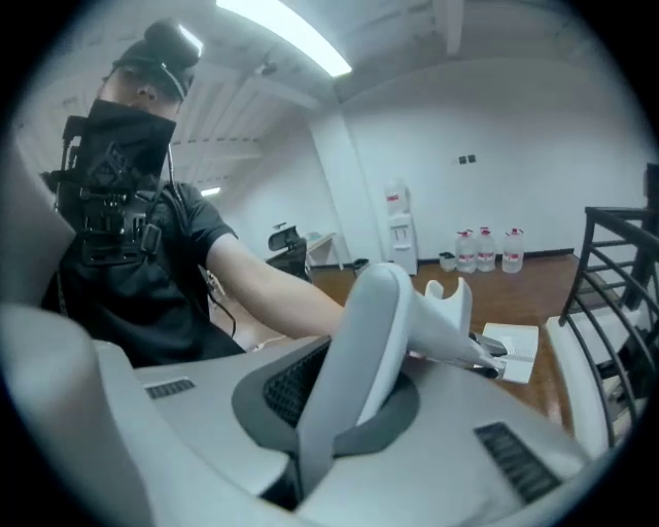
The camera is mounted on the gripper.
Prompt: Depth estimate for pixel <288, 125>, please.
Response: Approximately 7 ft

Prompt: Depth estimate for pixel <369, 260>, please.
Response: Approximately 8 ft

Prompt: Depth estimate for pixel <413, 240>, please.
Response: Approximately 6 ft

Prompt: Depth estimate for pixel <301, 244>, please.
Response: Approximately 5 ft

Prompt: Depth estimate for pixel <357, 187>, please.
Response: Approximately 7 ft

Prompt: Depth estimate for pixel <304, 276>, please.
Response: Approximately 6 ft

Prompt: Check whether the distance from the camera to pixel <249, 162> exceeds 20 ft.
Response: No

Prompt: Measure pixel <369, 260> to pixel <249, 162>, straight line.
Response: Approximately 11 ft

